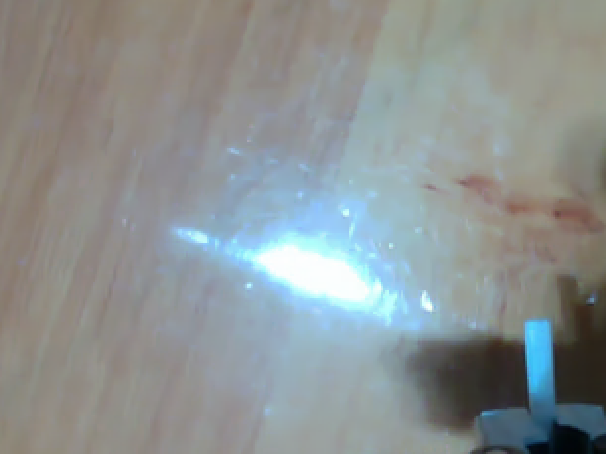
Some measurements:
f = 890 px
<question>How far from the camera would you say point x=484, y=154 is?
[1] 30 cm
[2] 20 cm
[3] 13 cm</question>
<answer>[1]</answer>
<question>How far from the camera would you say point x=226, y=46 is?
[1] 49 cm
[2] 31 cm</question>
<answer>[2]</answer>
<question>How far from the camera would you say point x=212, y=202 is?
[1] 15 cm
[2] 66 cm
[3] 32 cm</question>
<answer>[3]</answer>
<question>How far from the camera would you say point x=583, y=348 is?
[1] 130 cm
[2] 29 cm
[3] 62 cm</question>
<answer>[2]</answer>
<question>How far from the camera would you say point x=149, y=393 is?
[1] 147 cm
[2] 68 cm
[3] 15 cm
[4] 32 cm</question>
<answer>[4]</answer>
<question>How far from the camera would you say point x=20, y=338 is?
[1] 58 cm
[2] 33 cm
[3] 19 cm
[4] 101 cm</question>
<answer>[2]</answer>
